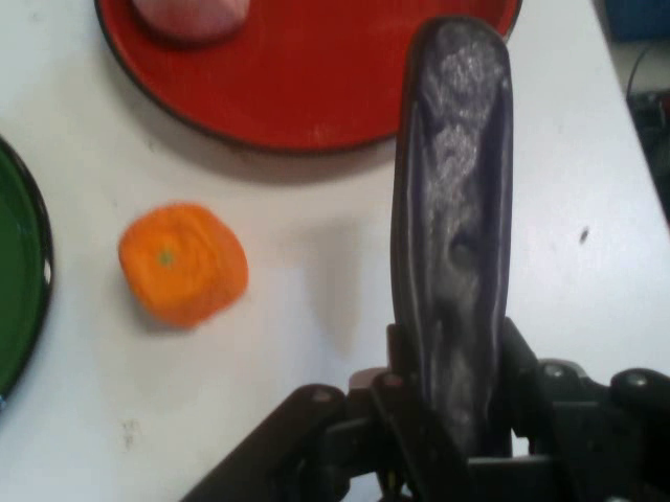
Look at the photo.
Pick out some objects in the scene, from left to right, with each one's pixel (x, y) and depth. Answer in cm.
- green plate: [26, 255], 33.6 cm
- red plate: [300, 75], 36.9 cm

